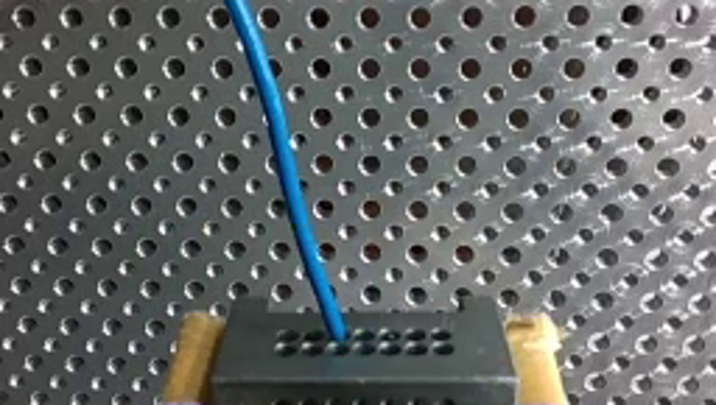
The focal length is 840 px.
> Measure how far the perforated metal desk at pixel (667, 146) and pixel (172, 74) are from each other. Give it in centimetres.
They're about 20.1 centimetres apart.
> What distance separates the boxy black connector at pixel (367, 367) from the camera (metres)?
Approximately 0.108 metres.
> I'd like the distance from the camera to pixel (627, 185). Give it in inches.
Pixel (627, 185) sits about 13.5 inches away.
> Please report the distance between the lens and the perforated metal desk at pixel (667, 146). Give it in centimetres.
About 33.6 centimetres from the camera.
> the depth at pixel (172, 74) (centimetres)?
Approximately 34.4 centimetres.
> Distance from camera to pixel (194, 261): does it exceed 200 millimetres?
yes
